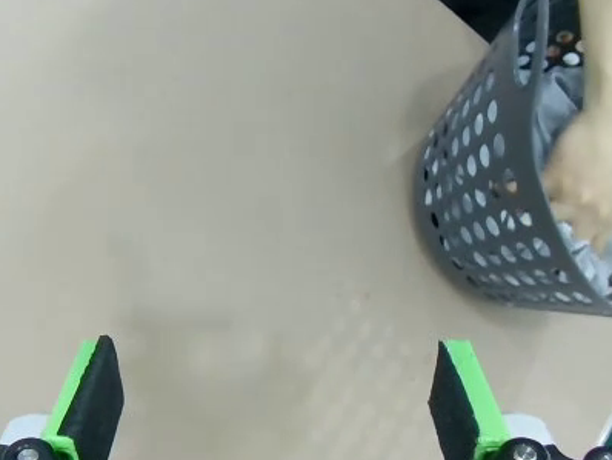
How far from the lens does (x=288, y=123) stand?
48.0cm

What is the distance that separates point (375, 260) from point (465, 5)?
1.085ft

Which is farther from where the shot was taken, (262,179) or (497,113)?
(262,179)

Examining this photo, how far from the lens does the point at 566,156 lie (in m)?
0.375

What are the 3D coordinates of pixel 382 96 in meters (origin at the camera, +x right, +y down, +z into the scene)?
(0.072, -0.124, 0.508)

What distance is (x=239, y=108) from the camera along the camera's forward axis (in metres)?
0.472

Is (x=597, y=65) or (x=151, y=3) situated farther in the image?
(x=151, y=3)

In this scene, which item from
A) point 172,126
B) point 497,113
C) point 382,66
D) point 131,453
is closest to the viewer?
point 497,113

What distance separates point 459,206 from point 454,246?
0.150 ft

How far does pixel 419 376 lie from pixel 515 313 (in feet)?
0.381

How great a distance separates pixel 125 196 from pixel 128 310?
0.302 feet

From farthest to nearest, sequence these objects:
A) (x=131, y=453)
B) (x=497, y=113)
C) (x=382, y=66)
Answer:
(x=382, y=66) → (x=131, y=453) → (x=497, y=113)

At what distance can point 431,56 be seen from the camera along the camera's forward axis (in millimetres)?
531

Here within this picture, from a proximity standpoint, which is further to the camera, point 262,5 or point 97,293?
point 262,5

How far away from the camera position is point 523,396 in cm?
48.6

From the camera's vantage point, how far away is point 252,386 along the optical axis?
431 millimetres

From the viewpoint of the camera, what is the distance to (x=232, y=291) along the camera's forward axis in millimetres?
441

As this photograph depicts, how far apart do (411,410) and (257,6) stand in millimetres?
392

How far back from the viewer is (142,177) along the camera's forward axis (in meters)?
0.440

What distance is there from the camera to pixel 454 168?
1.287 feet

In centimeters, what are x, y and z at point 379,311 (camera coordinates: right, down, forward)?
(6.2, 6.9, 46.7)

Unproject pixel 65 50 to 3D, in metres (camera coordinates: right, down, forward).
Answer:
(-0.214, -0.159, 0.444)

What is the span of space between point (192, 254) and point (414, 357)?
20.7 cm
